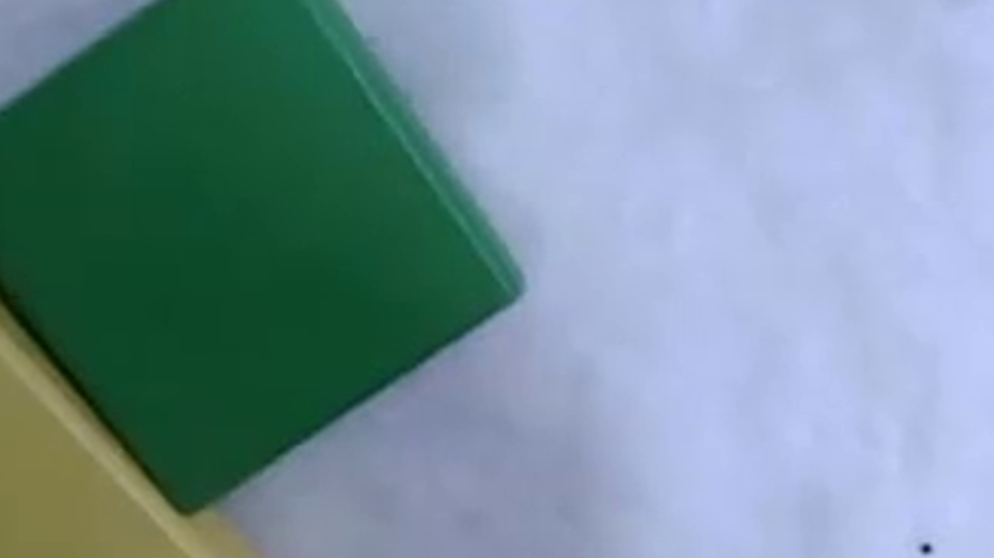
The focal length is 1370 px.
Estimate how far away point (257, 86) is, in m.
0.111
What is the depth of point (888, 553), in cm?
13.3
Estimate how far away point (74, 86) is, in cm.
11.0
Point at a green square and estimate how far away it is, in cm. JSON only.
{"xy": [224, 218], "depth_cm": 11.3}
